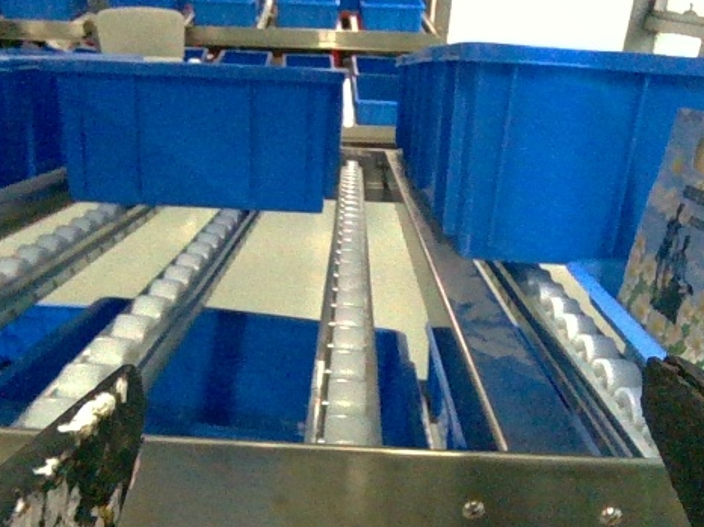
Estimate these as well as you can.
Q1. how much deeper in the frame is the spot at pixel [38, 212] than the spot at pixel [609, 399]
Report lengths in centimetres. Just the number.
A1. 35

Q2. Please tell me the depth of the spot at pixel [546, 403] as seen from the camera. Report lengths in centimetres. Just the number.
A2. 31

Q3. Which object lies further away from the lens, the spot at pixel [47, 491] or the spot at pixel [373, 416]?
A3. spot at pixel [373, 416]

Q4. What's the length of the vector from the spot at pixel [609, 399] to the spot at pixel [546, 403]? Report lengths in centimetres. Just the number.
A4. 7

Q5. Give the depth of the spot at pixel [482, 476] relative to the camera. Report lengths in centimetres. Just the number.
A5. 25

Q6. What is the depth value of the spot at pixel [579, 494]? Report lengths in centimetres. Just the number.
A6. 25

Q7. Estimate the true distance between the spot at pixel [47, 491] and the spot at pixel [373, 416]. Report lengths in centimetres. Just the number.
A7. 26

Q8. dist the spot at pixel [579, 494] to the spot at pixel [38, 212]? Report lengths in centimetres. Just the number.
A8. 66

